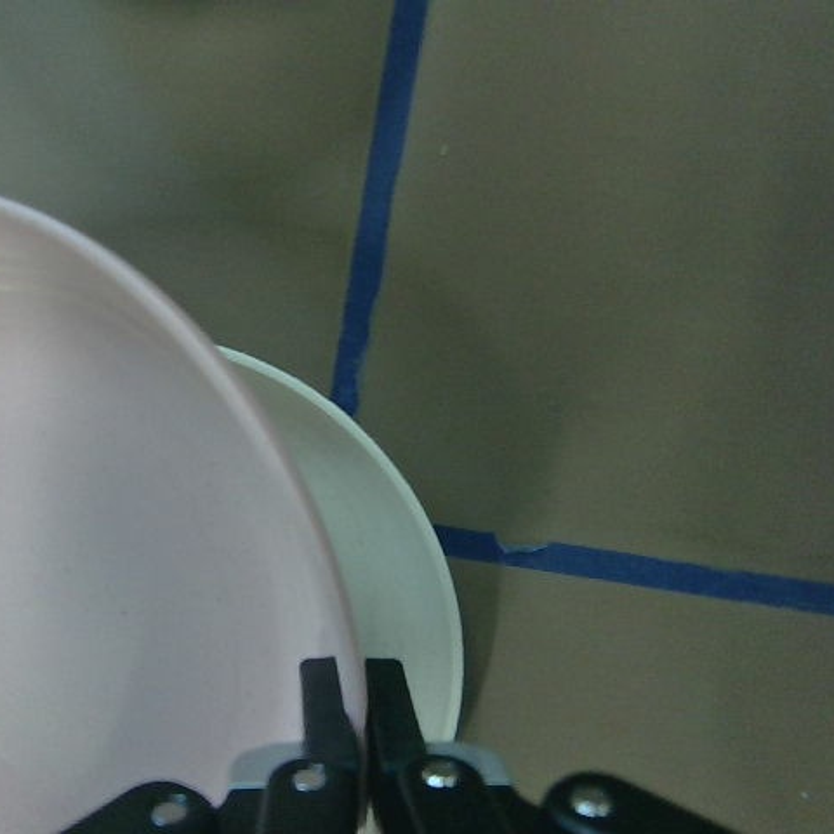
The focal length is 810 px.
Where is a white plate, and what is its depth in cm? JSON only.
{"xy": [390, 555], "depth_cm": 25.5}
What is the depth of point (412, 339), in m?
0.264
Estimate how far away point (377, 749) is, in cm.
12.7
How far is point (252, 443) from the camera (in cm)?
16.1
